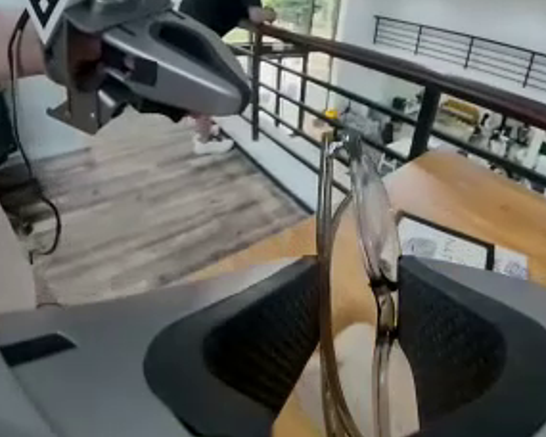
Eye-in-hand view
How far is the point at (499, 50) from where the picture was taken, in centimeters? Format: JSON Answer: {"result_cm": 418.1}
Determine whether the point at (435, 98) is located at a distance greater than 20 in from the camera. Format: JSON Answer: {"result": true}
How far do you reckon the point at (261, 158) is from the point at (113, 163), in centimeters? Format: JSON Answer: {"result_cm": 108.5}
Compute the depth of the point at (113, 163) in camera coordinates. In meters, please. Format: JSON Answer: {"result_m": 2.122}
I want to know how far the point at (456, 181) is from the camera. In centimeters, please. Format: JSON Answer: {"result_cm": 67.9}
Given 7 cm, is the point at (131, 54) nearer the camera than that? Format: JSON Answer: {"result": false}
